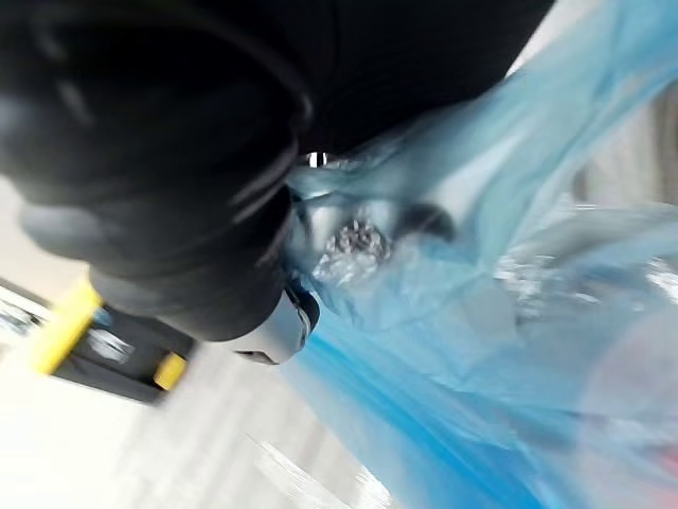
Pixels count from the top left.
By what amount is point 302,174 deeper than point 188,167, in millimetres?

approximately 48 millimetres

Tell me the distance from the camera to point 93,145. In millimetres, please.

approximately 38 millimetres

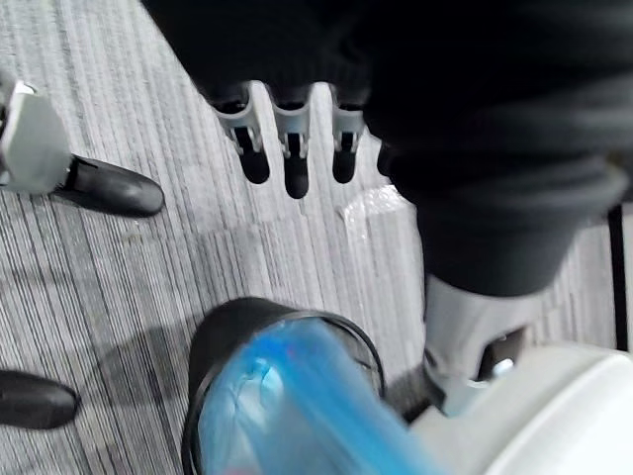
By what amount is point 16,364 deeper than point 458,413, in millimetres?

approximately 275 millimetres

Tell me the distance from the camera to point 85,418. In millimetres, please.

approximately 398 millimetres

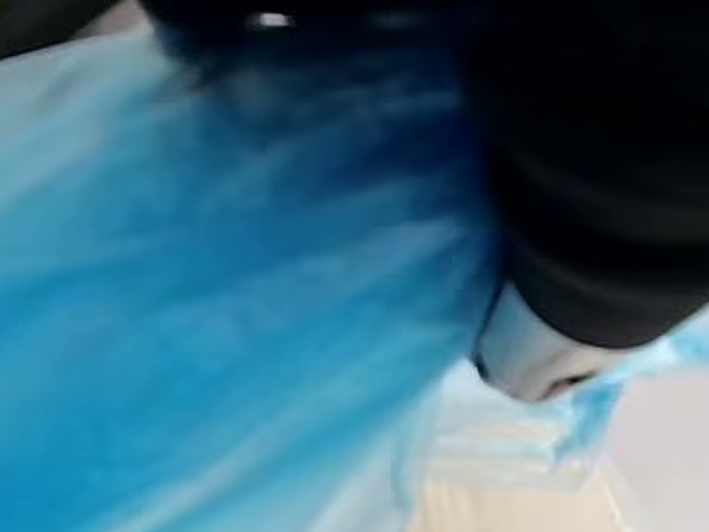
By what amount is point 377,527 deeper than point 68,515, in millimetres?

approximately 27 millimetres

Tell me the distance from the camera to point 61,492. In millimetres, please.

approximately 94 millimetres

